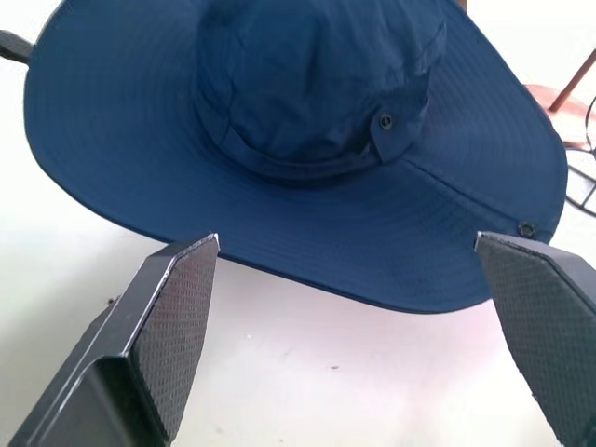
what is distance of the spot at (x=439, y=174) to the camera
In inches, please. Around 7.7 inches.
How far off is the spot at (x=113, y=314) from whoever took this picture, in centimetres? 6.2 centimetres from the camera.
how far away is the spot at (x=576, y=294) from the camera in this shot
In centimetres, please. Roughly 6.5 centimetres.
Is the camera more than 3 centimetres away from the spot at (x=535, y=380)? yes
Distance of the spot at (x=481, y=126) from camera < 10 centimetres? no
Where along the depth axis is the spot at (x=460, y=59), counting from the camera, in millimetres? 207 millimetres from the camera.
